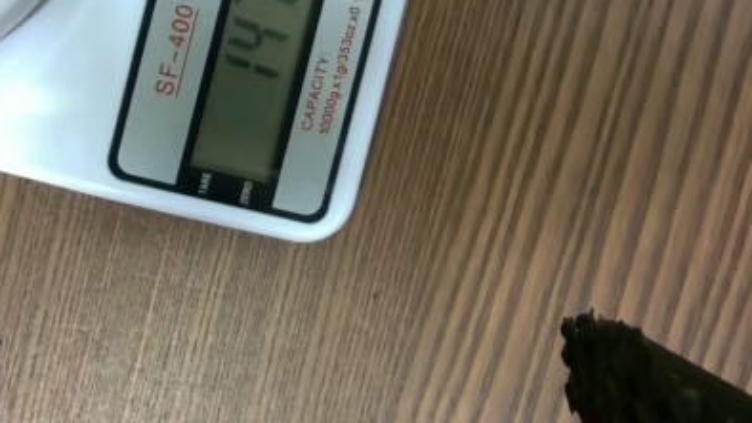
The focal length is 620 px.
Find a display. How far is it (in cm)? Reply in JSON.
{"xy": [245, 119], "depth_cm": 15.4}
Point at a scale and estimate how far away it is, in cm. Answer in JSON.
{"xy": [144, 67], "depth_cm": 15.0}
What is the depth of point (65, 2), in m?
0.15
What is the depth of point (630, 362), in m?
0.08
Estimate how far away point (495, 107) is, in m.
0.17
